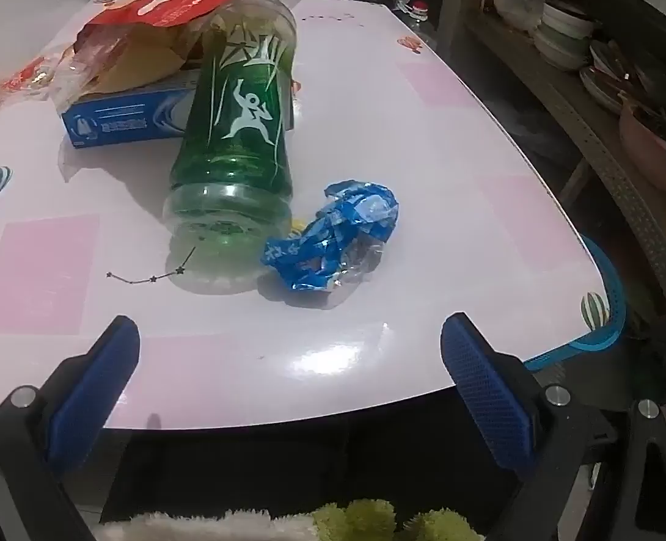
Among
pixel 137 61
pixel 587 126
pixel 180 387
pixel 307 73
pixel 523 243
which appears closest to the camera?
pixel 180 387

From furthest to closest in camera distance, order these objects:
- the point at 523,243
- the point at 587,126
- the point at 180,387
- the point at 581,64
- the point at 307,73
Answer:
the point at 581,64 > the point at 587,126 > the point at 307,73 > the point at 523,243 > the point at 180,387

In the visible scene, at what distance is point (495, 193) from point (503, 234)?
0.042 metres

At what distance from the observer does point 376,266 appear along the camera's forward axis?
231mm

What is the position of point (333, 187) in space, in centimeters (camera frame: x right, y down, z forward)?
(0.1, -5.1, 22.6)

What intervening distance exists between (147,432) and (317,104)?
299 millimetres

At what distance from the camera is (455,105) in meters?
0.351

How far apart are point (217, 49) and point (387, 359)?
0.209m

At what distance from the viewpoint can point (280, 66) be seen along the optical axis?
8.12 inches

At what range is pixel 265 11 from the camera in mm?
204

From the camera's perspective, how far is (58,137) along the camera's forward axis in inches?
10.49

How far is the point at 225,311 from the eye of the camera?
204 millimetres

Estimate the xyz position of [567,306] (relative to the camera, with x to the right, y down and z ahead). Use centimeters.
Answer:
(16.7, 3.2, 22.8)

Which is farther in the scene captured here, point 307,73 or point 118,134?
point 307,73

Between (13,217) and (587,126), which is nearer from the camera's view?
(13,217)

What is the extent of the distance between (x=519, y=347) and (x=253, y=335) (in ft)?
0.522

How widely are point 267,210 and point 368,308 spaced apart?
3.20 inches

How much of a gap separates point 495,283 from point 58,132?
39.7cm

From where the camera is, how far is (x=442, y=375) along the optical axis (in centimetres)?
19.8

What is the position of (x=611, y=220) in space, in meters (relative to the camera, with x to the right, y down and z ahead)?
(0.763, -0.100, 0.807)

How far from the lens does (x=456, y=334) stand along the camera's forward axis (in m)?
0.109

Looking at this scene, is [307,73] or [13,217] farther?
[307,73]

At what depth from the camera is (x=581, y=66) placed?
0.680m
